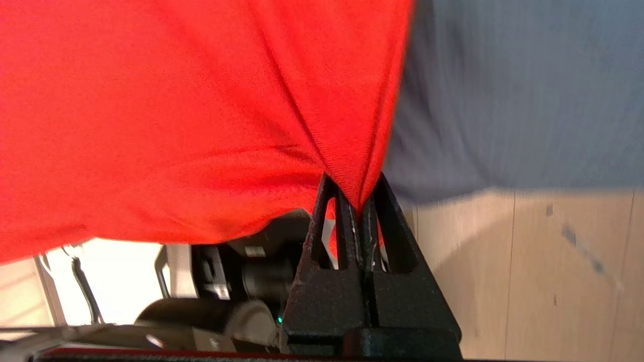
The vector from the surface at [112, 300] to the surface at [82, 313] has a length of 23.0 centimetres.
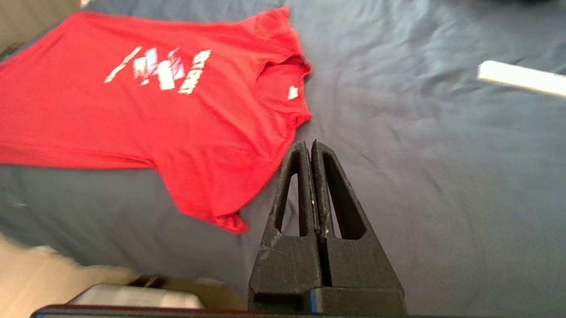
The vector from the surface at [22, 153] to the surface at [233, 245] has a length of 36.5 centimetres.
